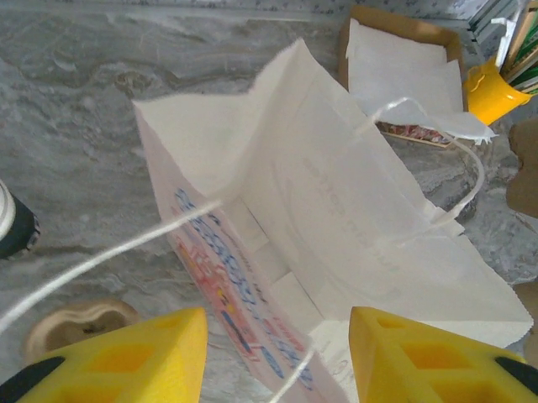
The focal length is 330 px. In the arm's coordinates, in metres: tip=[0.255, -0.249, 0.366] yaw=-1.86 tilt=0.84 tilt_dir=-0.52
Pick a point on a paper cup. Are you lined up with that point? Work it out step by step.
Paper cup: pixel (11, 228)
Spot straight below the gripper: (208, 328)
Error right in the image ~ -0.205 m
Error up in the image ~ 0.091 m
Image right, in the arm's axes = (cos(yaw), sin(yaw)) = (cos(-1.86), sin(-1.86)) = (-0.285, -0.958)
Image up, in the arm's axes = (-sin(yaw), cos(yaw)) = (0.958, -0.285)
Move = error right * image right + error up * image up = -0.205 * (-0.285, -0.958) + 0.091 * (0.958, -0.285) = (0.146, 0.170) m
New position = tip + move = (0.255, -0.249) + (0.146, 0.170) = (0.401, -0.079) m
Length of the move = sqrt(0.146**2 + 0.170**2) = 0.224 m
Lined up (within 0.02 m)? 0.224 >= 0.02, so no
